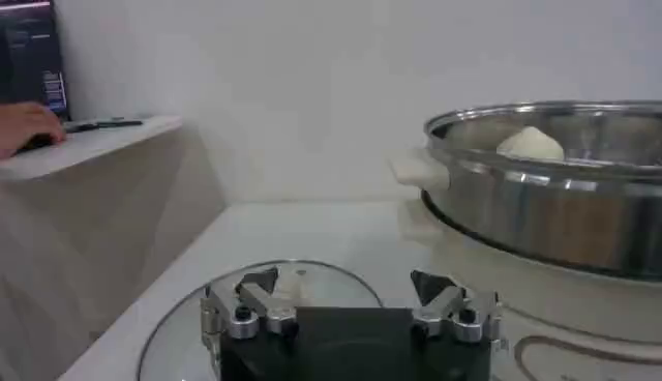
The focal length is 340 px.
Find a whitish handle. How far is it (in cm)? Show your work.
Location: (417, 168)
Edge pixels: (391, 169), (447, 169)
Span in pixels = 447 - 391 = 56 px
Real span ≈ 4.9 cm
Depth = focal length * real span / span in pixels = 340 * 4.9 / 56 = 29.8 cm
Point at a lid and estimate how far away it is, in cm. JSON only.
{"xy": [313, 284], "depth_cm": 48.3}
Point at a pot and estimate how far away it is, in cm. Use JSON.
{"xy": [569, 212], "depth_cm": 21.5}
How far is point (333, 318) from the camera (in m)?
0.133
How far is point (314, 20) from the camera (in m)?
0.644
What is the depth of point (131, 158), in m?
0.804
